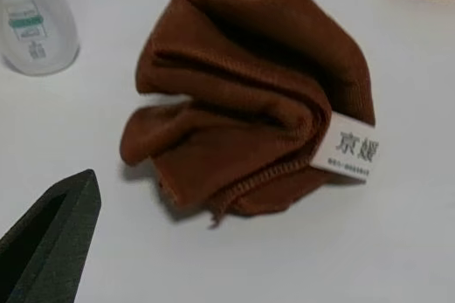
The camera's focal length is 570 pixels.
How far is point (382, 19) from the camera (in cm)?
40.0
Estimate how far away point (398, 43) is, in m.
0.379
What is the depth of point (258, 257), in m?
0.259
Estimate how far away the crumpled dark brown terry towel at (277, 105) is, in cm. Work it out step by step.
Actual size ~ 11.5 cm
Edge pixels: (136, 87), (375, 118)
Size in the image = sqrt((375 - 136)**2 + (118 - 87)**2) = 241 px
Distance = focal length * actual size / size in the image = 570 * 11.5 / 241 = 27.2 cm
